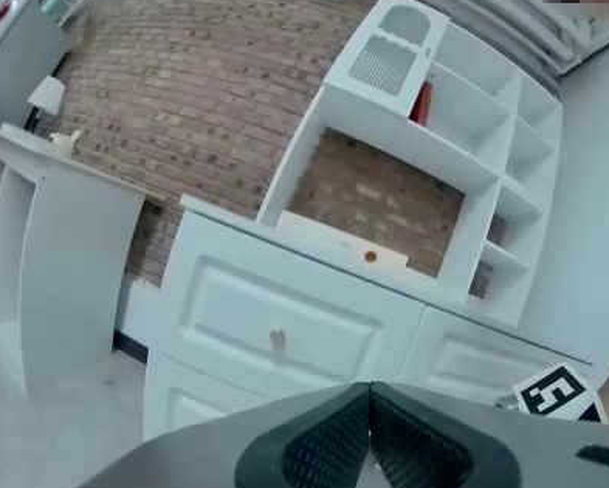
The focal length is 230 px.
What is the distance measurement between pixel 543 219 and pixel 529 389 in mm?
930

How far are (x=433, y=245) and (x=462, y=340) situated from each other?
737 mm

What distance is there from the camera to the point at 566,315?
0.601 m

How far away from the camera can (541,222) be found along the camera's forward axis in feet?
2.082

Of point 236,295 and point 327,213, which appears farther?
point 327,213

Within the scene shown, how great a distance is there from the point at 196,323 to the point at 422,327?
0.335 metres

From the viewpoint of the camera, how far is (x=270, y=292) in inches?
12.75

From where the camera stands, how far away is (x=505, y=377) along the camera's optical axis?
282mm

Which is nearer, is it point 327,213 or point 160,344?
point 160,344

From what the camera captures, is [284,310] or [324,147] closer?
[284,310]

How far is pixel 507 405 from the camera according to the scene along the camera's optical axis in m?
0.130

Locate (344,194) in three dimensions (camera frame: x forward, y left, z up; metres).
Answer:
(0.979, -0.164, 0.212)

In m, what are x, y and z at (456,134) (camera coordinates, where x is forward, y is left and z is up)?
(0.878, -0.653, 0.528)

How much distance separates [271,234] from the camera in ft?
1.070

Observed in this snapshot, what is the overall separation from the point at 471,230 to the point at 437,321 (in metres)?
0.624

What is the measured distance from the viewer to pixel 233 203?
1016 millimetres

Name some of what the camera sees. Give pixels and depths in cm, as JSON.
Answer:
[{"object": "top drawer", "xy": [278, 330], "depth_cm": 32.0}]

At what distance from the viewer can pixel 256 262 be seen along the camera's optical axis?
32.6 cm
